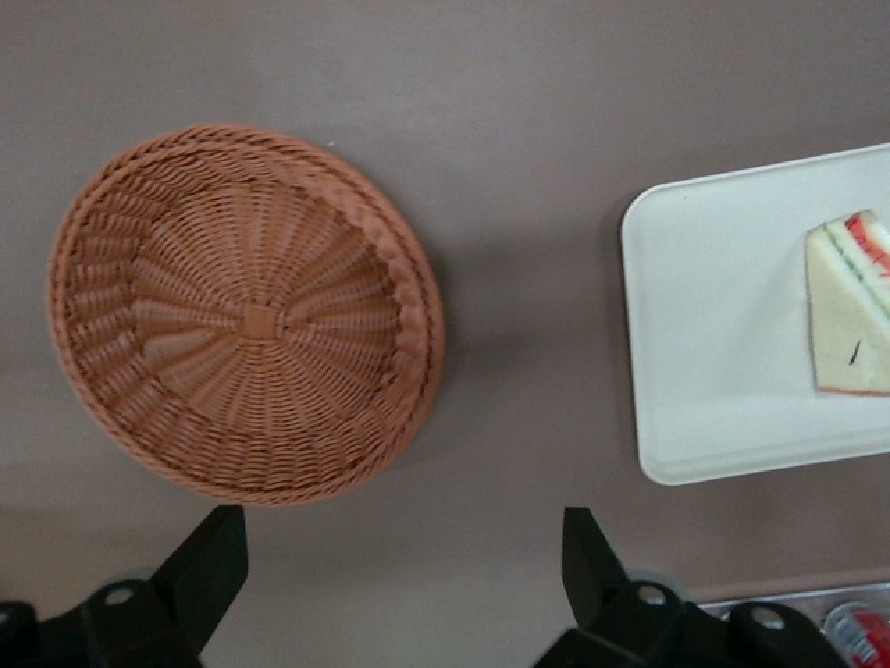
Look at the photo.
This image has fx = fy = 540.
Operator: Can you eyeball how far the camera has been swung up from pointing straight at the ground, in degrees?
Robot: ~18 degrees.
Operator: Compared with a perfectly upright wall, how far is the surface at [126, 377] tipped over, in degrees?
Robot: ~35 degrees.
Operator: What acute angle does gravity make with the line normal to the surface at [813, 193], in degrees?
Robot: ~0 degrees.
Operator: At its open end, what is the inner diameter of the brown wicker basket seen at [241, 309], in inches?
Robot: ~10.8 inches.
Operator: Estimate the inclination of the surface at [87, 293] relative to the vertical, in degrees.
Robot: ~31 degrees.
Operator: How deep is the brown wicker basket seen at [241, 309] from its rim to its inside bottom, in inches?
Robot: ~1.8 inches.
